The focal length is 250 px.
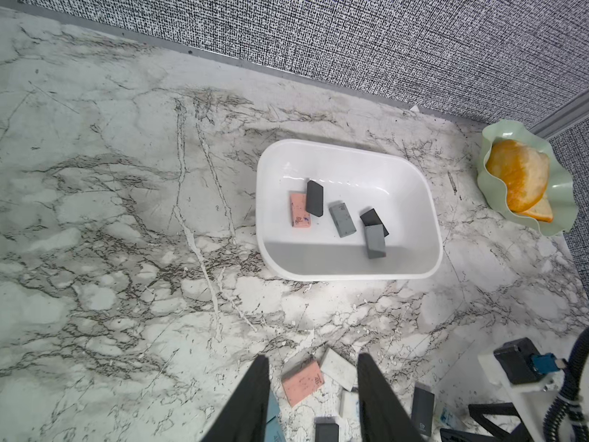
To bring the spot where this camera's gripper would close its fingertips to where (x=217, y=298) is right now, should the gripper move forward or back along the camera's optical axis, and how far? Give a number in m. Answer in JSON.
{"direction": "forward", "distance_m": 0.185}

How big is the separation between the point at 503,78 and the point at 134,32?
646 mm

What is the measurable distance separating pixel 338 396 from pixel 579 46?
2.219 ft

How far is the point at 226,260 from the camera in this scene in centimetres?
29.6

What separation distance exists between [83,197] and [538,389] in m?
0.48

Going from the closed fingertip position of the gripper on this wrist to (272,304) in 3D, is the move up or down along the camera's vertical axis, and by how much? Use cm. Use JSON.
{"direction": "down", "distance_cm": 4.0}

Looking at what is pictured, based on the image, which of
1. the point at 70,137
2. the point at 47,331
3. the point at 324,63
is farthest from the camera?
the point at 324,63

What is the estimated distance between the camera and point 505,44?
1.340ft

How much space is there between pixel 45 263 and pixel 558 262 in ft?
2.59

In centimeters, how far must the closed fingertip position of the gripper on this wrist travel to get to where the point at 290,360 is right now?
20.7

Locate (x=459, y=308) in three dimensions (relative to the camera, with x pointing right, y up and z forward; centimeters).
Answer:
(25.2, -12.4, 35.9)

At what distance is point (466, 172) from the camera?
1.514ft

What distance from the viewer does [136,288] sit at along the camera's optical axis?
0.867ft

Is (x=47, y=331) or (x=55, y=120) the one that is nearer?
(x=47, y=331)

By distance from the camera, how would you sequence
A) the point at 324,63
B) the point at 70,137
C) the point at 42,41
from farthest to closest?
the point at 324,63 > the point at 42,41 > the point at 70,137

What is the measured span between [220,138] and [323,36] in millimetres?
230

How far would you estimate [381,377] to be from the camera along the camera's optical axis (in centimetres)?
7.9

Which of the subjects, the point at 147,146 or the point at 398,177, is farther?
the point at 398,177

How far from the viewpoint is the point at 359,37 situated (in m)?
0.40

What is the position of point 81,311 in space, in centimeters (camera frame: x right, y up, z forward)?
(-20.2, -8.1, 24.7)

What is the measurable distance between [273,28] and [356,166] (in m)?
0.24

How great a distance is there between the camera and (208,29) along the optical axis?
386 mm

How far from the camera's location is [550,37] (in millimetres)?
398

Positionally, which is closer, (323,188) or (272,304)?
(272,304)

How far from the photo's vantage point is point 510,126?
0.45 m

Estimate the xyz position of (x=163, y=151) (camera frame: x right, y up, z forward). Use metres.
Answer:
(-0.160, 0.080, 0.319)

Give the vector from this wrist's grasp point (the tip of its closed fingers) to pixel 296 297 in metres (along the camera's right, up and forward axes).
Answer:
(-0.002, -0.036, 0.208)
